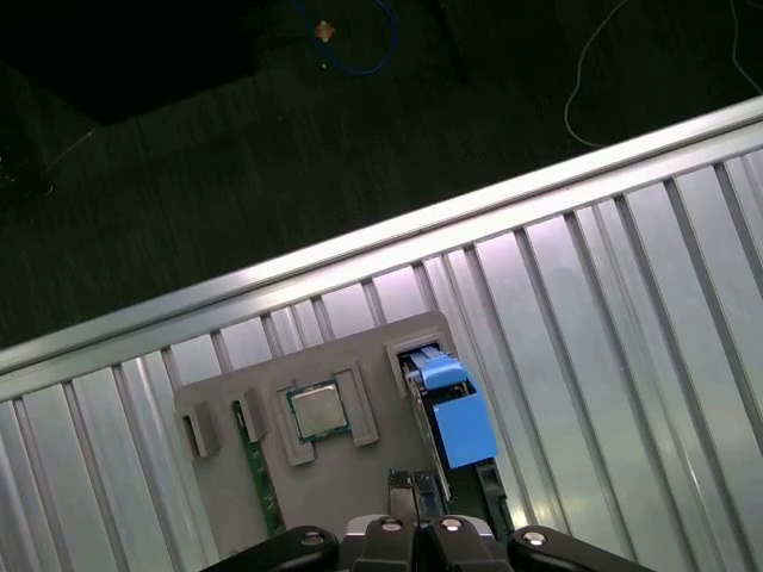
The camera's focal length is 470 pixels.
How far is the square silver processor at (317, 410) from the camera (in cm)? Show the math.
Physical span ≈ 3.6 cm
Edge pixels: (311, 387), (325, 437)
Span in pixels = √((325 − 311)² + (437 − 387)²) = 52 px
Distance = focal length × physical span ÷ span in pixels = 470 × 3.6 ÷ 52 = 32.5 cm
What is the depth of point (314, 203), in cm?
117.1
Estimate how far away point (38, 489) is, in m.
0.345
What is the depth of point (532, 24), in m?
1.197
